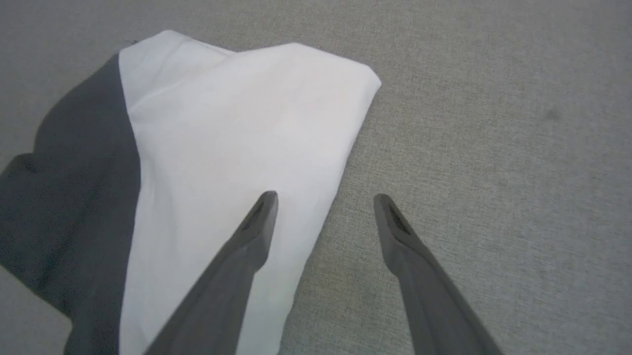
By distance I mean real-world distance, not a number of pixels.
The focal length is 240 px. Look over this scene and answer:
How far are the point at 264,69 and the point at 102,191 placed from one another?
147mm

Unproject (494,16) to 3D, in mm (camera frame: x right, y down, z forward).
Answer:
(145, -131, 189)

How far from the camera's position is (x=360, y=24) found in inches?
7.61

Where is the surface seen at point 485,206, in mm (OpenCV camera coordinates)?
(98, 17, 138)

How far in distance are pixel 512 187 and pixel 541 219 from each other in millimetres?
23

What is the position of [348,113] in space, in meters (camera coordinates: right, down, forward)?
(0.021, -0.042, 0.158)

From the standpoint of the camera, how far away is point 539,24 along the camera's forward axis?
0.599ft

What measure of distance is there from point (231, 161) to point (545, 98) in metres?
0.215

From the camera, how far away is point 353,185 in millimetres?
150

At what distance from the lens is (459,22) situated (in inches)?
7.39

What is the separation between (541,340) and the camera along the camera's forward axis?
0.115 meters

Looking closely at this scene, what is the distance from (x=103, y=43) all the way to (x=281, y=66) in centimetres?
19.2

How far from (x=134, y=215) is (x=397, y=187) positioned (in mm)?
177

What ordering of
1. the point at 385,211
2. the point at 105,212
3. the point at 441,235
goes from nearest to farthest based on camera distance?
the point at 385,211 < the point at 441,235 < the point at 105,212

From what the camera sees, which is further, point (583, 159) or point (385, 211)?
point (583, 159)

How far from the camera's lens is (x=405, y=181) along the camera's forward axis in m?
0.147

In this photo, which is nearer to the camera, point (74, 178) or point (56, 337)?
point (56, 337)

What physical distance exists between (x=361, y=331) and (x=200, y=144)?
14.8 cm

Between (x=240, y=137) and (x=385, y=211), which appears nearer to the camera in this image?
(x=385, y=211)

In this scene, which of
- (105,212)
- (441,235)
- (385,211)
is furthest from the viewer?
(105,212)

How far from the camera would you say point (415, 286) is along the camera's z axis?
68 mm

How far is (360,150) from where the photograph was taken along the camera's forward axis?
0.157 metres

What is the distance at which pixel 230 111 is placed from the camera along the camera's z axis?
6.38 inches
